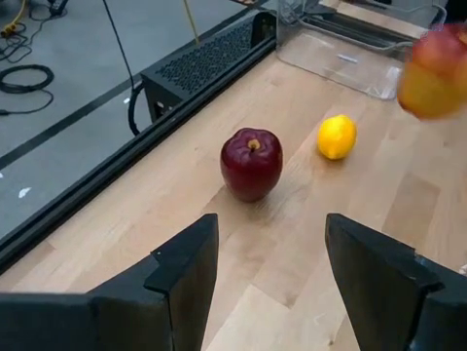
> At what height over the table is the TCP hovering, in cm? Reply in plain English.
To bring its tips level with the table, the hand must descend 21.9 centimeters.
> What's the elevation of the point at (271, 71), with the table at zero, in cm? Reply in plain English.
Relative to the table, the height of the point at (271, 71) is 0.0 centimeters.
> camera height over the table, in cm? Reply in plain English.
The camera is 31.5 centimeters above the table.
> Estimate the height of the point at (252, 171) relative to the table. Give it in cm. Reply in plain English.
Relative to the table, the height of the point at (252, 171) is 6.5 centimeters.
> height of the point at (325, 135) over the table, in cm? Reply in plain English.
The point at (325, 135) is 3.4 centimeters above the table.
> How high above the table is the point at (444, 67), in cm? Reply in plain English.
Measured up from the table, the point at (444, 67) is at 17.6 centimeters.
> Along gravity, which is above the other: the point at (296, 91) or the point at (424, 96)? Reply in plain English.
The one that's higher is the point at (424, 96).
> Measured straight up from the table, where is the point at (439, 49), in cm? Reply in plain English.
Relative to the table, the height of the point at (439, 49) is 18.4 centimeters.
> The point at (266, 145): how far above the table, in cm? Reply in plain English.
Measured up from the table, the point at (266, 145) is at 7.7 centimeters.
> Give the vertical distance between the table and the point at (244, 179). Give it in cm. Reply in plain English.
The point at (244, 179) is 5.5 centimeters above the table.
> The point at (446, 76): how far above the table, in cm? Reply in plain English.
Relative to the table, the height of the point at (446, 76) is 17.0 centimeters.
